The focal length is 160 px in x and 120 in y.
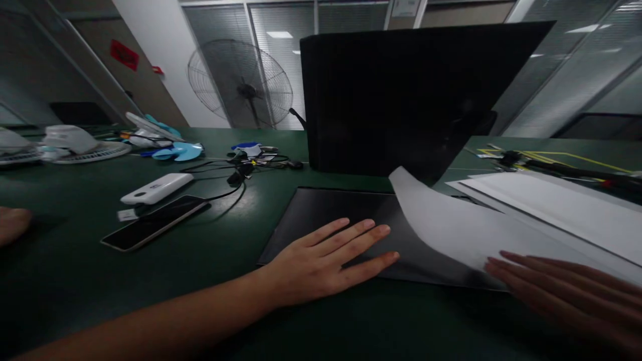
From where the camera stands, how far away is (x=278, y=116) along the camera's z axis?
2.651m

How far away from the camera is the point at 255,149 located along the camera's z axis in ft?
2.129

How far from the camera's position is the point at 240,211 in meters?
0.368

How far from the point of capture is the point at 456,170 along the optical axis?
1.866 feet

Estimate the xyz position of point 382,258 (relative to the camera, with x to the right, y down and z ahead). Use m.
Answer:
(0.068, 0.124, 0.184)

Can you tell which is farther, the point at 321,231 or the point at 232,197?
the point at 232,197

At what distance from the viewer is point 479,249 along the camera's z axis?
256 millimetres

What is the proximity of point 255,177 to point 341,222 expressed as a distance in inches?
16.20

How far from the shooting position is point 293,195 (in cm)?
41.7

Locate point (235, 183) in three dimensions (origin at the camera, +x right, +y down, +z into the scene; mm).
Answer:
(-262, 16, 461)

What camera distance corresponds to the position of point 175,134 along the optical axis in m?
0.838

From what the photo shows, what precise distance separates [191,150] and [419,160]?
861mm

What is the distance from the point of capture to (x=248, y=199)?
408mm

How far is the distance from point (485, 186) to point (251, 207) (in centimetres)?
67.7

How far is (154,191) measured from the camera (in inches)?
15.78

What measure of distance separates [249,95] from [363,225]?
6.037 feet

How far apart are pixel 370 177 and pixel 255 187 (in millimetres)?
343

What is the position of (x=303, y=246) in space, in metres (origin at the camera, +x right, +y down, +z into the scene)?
(-0.026, 0.109, 0.191)

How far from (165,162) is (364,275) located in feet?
2.876
